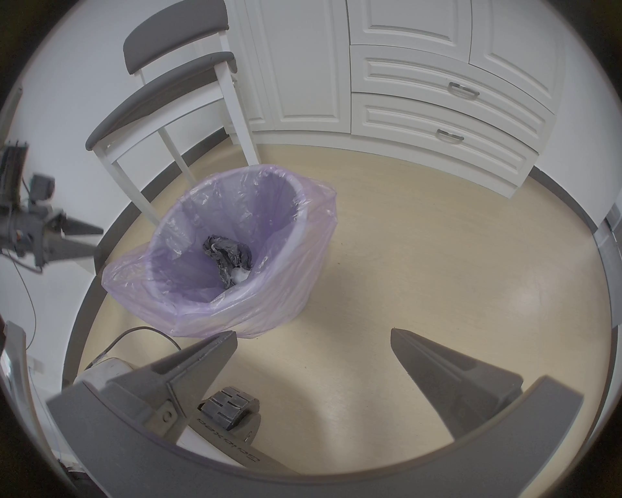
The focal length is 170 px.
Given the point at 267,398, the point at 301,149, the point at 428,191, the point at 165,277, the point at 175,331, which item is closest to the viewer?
the point at 175,331

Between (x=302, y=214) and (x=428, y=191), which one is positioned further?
(x=428, y=191)

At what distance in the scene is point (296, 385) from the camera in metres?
0.267

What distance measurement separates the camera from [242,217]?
0.267m

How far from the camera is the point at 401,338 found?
81 mm

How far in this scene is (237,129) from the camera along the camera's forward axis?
0.977 feet

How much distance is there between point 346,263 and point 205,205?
32.1 cm

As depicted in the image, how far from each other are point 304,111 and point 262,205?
26.41 inches

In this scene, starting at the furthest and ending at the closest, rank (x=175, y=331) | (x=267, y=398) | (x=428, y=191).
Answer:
(x=428, y=191)
(x=267, y=398)
(x=175, y=331)

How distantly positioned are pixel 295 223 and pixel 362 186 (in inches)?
18.71

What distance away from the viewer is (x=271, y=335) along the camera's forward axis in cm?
32.6

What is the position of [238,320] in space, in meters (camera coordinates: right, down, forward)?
(-0.063, 0.062, 0.131)

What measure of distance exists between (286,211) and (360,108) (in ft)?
2.088

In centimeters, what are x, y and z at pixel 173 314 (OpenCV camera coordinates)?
(-12.3, 5.8, 11.7)

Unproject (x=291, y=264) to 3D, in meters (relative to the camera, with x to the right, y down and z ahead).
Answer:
(-0.018, 0.014, 0.151)

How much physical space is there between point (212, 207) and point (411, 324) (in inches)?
17.34

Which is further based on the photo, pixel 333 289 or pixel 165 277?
pixel 333 289

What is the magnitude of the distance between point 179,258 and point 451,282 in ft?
1.853

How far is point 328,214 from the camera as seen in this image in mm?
220

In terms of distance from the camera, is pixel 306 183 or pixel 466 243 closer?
pixel 306 183

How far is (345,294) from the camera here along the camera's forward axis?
1.175 feet

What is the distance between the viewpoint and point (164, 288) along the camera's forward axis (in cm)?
14.5

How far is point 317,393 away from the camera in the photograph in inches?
10.06
